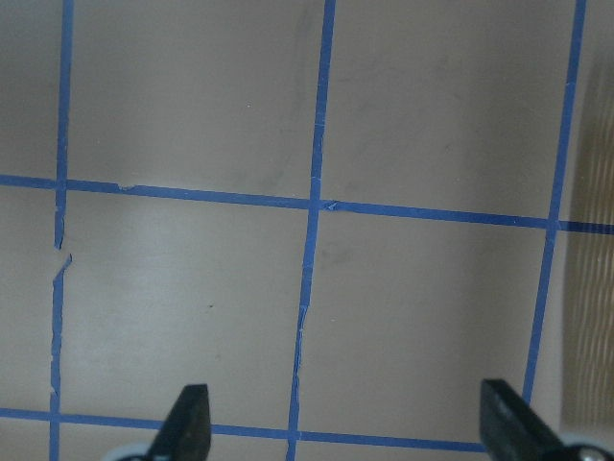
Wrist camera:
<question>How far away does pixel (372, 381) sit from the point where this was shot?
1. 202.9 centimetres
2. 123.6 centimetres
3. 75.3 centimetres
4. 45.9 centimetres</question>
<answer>4.</answer>
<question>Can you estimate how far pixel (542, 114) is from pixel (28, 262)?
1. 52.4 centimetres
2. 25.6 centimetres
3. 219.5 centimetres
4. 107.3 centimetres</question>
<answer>1.</answer>
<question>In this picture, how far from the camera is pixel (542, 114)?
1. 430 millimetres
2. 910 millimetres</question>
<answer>1.</answer>
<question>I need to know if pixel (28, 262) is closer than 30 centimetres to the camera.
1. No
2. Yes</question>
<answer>1.</answer>
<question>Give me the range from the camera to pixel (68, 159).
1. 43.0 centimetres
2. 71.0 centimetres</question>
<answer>1.</answer>
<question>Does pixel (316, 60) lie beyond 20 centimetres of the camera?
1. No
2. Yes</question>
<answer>2.</answer>
